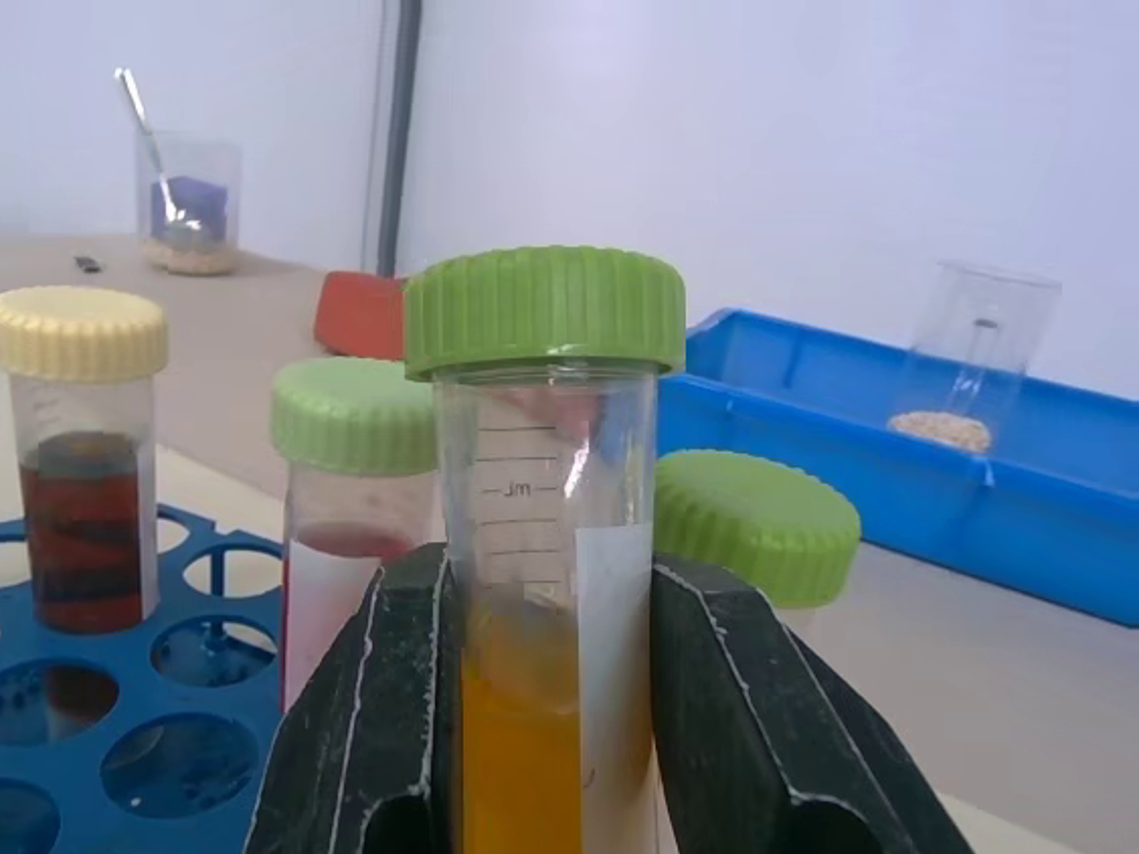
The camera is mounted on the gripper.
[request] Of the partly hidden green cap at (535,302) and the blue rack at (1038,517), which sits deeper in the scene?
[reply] The blue rack
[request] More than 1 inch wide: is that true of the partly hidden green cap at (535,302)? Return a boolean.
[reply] False
